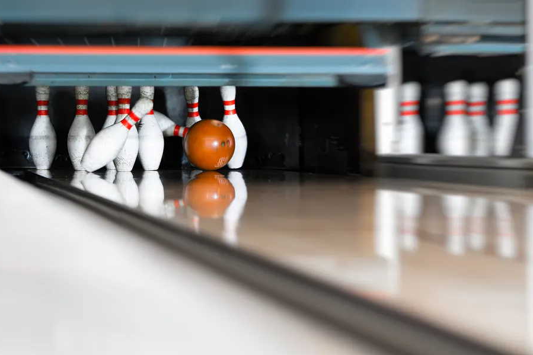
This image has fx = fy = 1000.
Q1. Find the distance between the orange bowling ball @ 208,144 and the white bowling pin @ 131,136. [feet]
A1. The distance is about 1.4 ft.

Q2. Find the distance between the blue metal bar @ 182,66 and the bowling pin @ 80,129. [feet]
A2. The distance is about 2.6 ft.

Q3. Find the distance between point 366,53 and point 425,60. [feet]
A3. The distance is about 0.9 ft.

